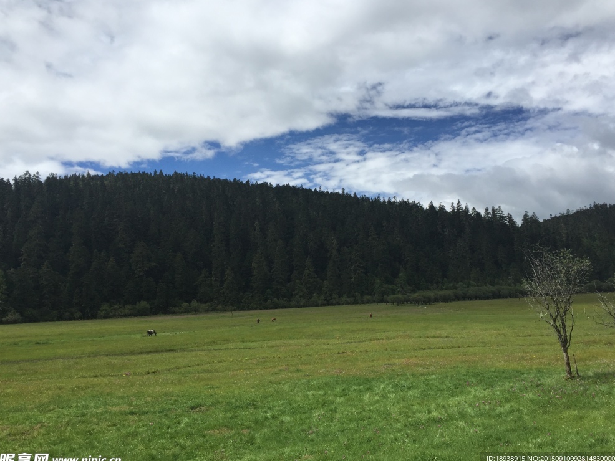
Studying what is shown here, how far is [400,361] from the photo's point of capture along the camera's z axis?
120 ft

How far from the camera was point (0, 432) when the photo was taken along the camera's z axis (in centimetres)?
1892

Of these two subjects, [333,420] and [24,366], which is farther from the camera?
[24,366]

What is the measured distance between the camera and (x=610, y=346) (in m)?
40.0

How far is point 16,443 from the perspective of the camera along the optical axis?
17698mm

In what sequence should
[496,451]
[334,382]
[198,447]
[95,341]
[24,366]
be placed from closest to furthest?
1. [496,451]
2. [198,447]
3. [334,382]
4. [24,366]
5. [95,341]

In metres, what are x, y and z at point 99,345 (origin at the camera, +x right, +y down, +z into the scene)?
(-30.66, 17.06, 56.11)

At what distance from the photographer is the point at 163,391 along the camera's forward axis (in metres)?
27.5

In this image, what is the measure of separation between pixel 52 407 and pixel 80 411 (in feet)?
8.66

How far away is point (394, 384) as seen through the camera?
26.4 meters

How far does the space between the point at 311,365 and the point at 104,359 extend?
2532 cm

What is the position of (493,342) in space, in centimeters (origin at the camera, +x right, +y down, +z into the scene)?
(2272, 1386, 4645)

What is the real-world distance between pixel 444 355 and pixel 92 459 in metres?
32.6

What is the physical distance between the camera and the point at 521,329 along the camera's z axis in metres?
58.9

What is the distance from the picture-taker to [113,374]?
35742 mm

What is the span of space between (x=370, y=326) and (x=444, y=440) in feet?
184

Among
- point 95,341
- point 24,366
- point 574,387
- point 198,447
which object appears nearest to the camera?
point 198,447

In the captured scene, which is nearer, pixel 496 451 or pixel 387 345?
pixel 496 451

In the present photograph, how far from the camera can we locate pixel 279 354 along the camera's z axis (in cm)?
4369

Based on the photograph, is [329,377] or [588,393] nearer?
[588,393]

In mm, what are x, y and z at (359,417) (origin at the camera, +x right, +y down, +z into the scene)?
(2803, 10090, 20425)

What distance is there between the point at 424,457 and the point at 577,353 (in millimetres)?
31301

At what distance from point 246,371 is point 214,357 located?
9.77m
